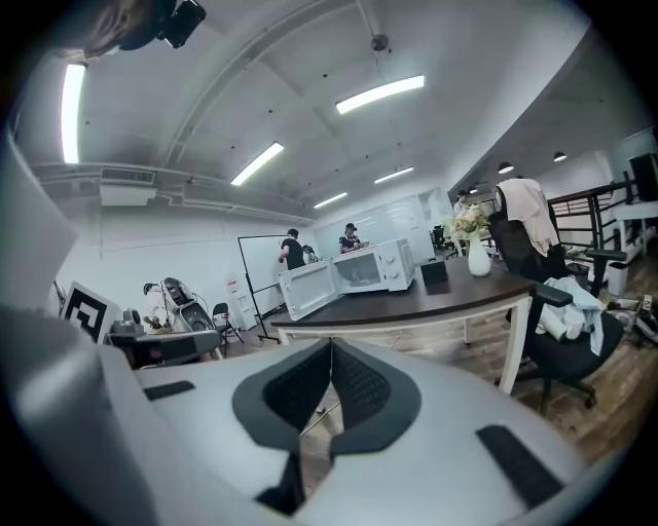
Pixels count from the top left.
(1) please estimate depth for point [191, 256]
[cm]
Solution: 266.1 centimetres, roughly.
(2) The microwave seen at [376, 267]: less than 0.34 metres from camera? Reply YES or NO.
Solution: NO.
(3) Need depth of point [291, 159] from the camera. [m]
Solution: Estimated at 3.601 metres.
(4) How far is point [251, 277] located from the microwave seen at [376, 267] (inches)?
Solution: Approximately 83.1 inches.
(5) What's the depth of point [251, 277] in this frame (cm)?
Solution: It's 229.5 centimetres away.
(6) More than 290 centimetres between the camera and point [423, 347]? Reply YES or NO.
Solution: NO.
